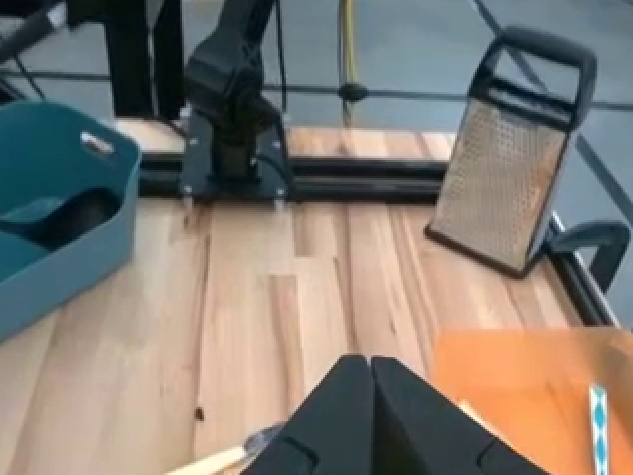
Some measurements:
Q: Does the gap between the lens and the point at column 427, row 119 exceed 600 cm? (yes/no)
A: No.
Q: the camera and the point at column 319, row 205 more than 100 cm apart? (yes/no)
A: No.
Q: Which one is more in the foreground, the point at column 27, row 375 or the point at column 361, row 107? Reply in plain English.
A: The point at column 27, row 375.
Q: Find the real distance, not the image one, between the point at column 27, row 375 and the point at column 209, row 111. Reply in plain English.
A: I'd say 33.3 cm.
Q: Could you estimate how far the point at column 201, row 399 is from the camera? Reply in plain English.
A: The depth is 55.3 cm.
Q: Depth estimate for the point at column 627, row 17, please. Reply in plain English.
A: It's 417.3 cm away.
